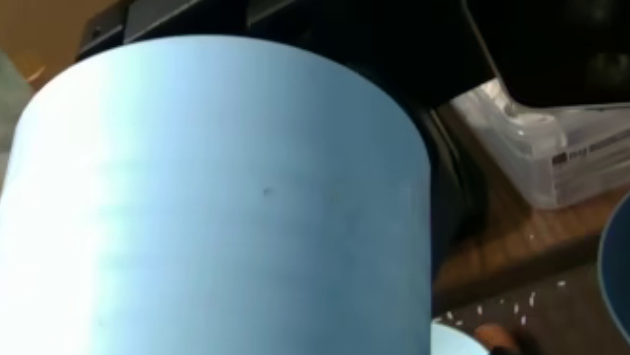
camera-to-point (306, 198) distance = 84 millimeters.
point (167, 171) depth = 81 millimeters.
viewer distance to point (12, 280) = 82 millimeters.
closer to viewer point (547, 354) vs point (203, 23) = Point (203, 23).
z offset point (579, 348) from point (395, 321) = 333 millimeters.
